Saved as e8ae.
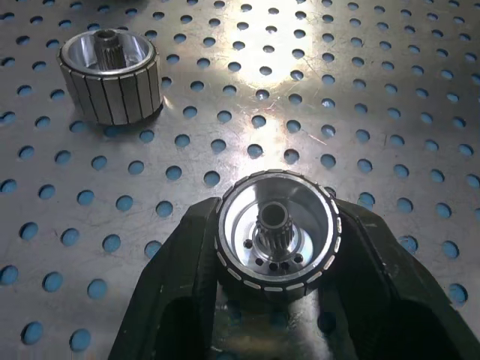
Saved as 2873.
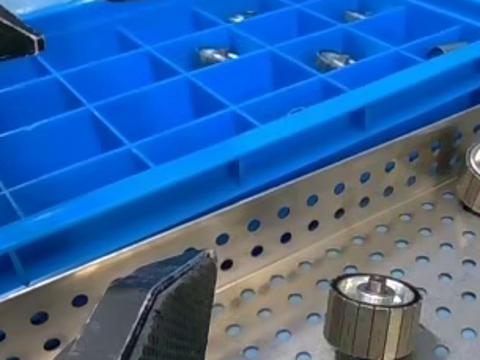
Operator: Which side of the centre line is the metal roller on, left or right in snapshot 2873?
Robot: right
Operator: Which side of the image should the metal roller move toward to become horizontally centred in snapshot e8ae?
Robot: right
